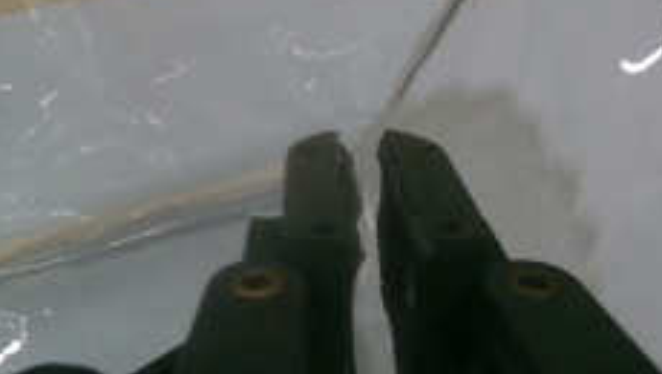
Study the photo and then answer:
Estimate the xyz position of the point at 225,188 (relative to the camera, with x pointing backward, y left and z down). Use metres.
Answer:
(-0.281, 0.048, 0.000)

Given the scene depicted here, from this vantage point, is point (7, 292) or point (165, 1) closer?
point (7, 292)

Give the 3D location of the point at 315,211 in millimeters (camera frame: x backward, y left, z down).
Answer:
(-88, 2, 3)

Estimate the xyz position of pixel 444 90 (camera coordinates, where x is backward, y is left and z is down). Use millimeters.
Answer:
(-326, -59, -51)

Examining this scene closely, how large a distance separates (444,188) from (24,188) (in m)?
0.233

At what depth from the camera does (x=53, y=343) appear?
253 mm

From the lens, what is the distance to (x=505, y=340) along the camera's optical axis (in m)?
0.068

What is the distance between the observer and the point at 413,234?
8.1 centimetres

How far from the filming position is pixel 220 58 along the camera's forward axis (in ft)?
1.001

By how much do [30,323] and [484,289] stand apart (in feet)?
0.765

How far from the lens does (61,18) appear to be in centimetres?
29.5

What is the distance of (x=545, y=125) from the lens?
1.088ft

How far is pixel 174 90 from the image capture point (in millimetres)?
295

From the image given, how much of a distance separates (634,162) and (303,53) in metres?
0.183

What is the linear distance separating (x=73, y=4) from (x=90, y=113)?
0.061m

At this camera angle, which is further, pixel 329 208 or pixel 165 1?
pixel 165 1

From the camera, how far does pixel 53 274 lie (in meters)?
0.260

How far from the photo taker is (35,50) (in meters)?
0.288

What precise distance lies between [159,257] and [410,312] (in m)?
0.208

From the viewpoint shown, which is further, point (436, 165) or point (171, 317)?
point (171, 317)

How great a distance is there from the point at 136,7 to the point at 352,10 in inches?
4.41

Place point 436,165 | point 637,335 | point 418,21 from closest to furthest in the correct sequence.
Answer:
point 436,165 < point 637,335 < point 418,21

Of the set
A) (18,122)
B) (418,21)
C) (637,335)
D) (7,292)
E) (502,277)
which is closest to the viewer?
(502,277)
